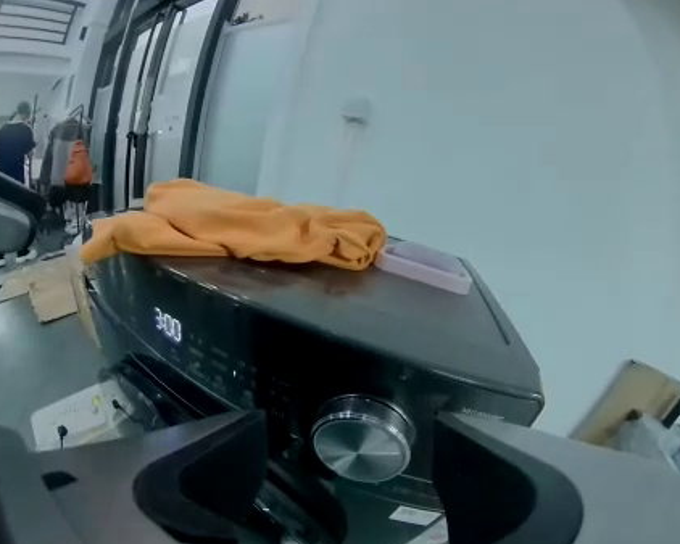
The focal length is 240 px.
What depth would a depth sensor at the camera report for the spot at pixel (x=424, y=174)? No need to be exact.
The camera sees the spot at pixel (x=424, y=174) at a depth of 795 mm.
From the camera's point of view, how much farther is the lit white digital display seen at (x=165, y=325) than the round silver metal dial seen at (x=363, y=445)? No need to be exact.
The lit white digital display seen at (x=165, y=325) sits deeper in the scene than the round silver metal dial seen at (x=363, y=445), by 64 mm.
Do you think the spot at pixel (x=547, y=267) or the spot at pixel (x=181, y=248) is closer to the camera?
In this photo, of the spot at pixel (x=547, y=267) and the spot at pixel (x=181, y=248), the one closer to the camera is the spot at pixel (x=181, y=248).
quick check: the spot at pixel (x=237, y=155) or the spot at pixel (x=252, y=224) closer to cam?
In the depth comparison of the spot at pixel (x=237, y=155) and the spot at pixel (x=252, y=224), the closer one is the spot at pixel (x=252, y=224).
Find the depth of the spot at pixel (x=247, y=396). No need to be exact.
The range from the camera to the spot at pixel (x=247, y=396) is 164 mm.
how about the spot at pixel (x=498, y=282), is it farther than 300 mm from the camera
(Y/N)
Y.
